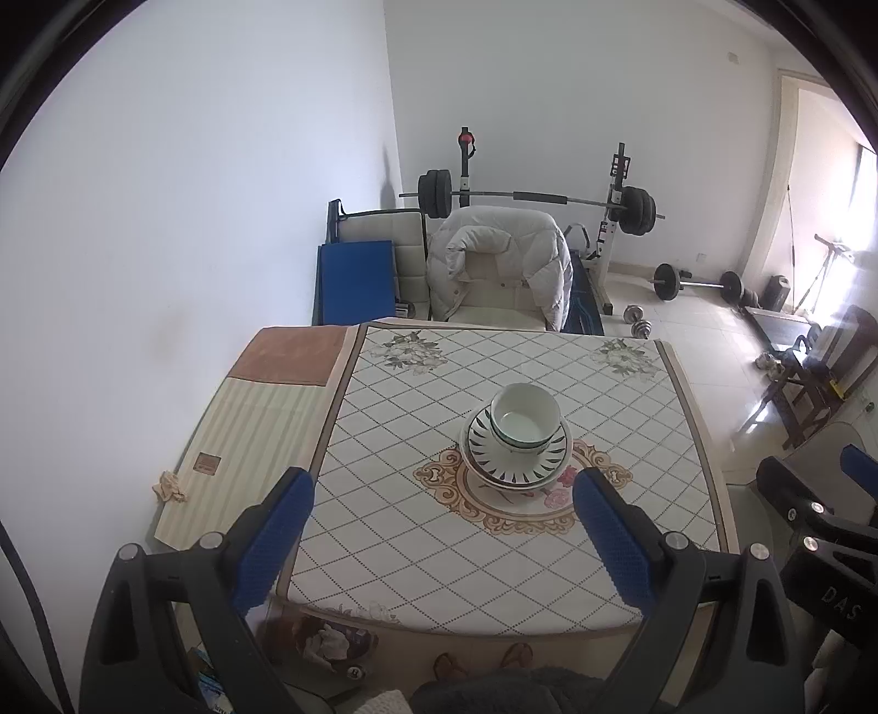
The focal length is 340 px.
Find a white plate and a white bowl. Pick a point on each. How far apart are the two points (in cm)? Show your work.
White plate: at (501, 467), depth ≈ 56.1 cm
White bowl: at (525, 415), depth ≈ 57.3 cm
Difference in the image plane ≈ 9.9 cm
Depth difference = 57.3 − 56.1 = 1.2 cm
Distance = √(difference in the image plane² + depth difference²) = √(9.9² + 1.2²) = 10.0 cm
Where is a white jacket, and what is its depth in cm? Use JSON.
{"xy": [525, 241], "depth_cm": 116.8}
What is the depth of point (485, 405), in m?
0.639
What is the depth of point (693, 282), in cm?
223.5
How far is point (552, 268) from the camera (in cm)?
118.7
